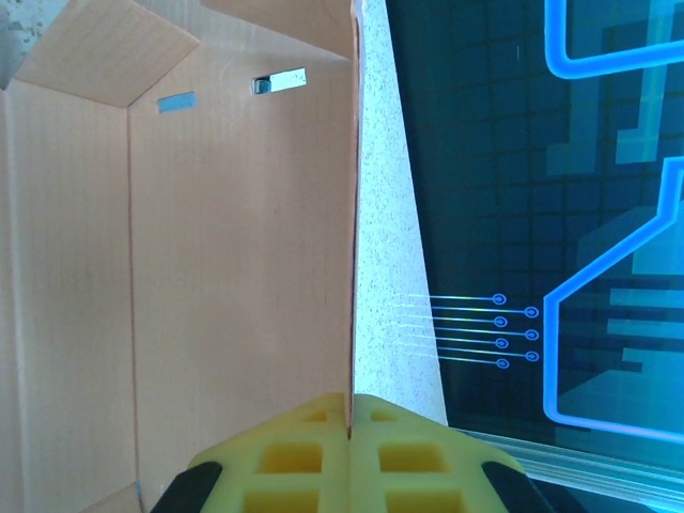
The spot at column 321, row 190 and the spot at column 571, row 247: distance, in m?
Around 0.454 m
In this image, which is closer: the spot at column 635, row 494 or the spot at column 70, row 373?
The spot at column 70, row 373
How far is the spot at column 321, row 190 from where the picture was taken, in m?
Around 0.112 m
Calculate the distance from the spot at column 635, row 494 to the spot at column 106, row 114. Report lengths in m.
Around 0.740 m
